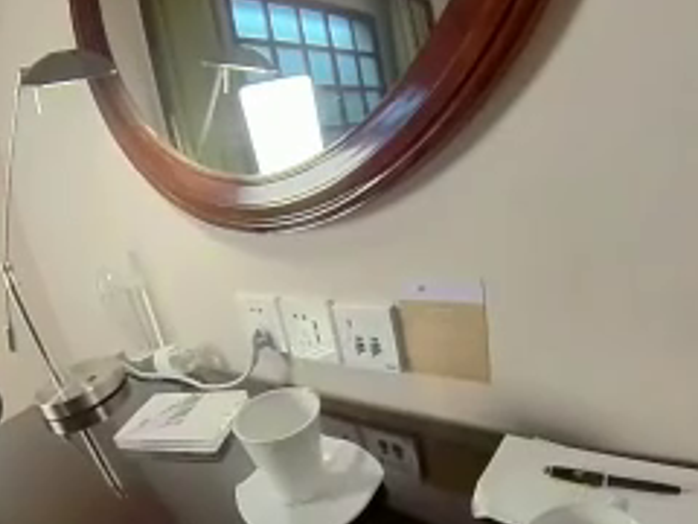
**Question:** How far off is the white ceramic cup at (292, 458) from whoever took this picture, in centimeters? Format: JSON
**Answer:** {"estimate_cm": 36.8}

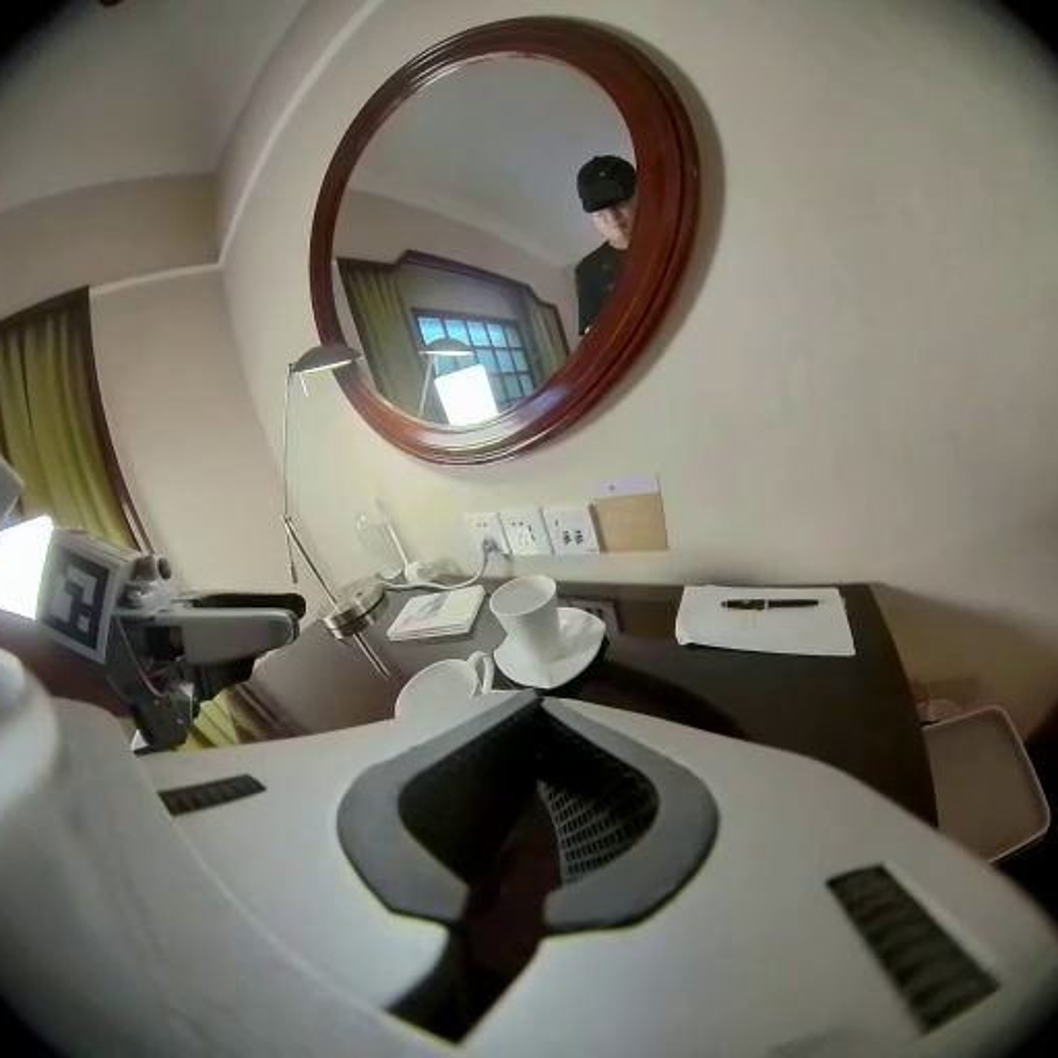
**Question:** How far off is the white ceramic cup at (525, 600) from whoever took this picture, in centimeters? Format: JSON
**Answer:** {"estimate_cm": 40.2}

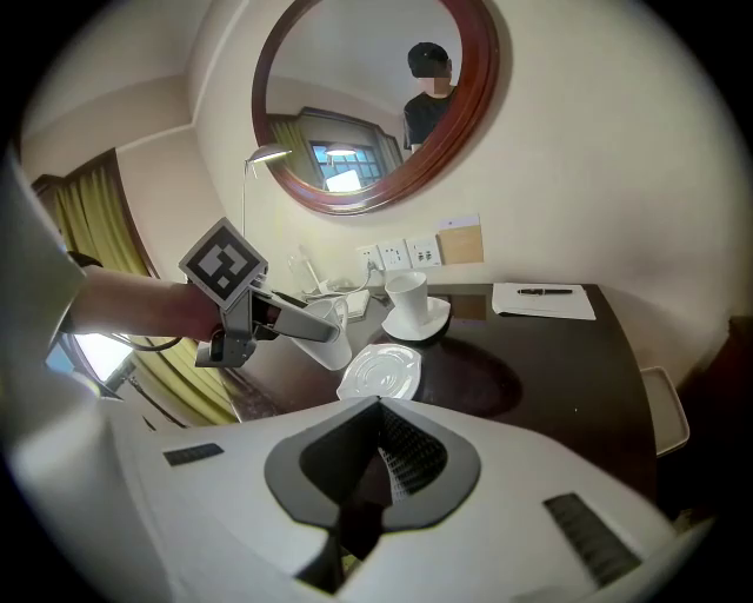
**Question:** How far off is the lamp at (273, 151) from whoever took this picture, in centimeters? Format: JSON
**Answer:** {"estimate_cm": 31.2}

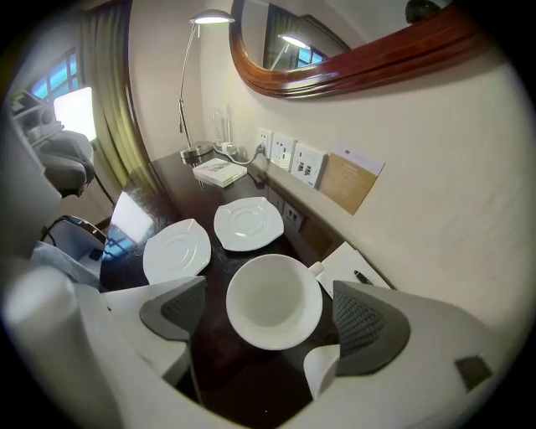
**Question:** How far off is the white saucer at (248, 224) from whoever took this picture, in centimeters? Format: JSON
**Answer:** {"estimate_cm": 25.9}

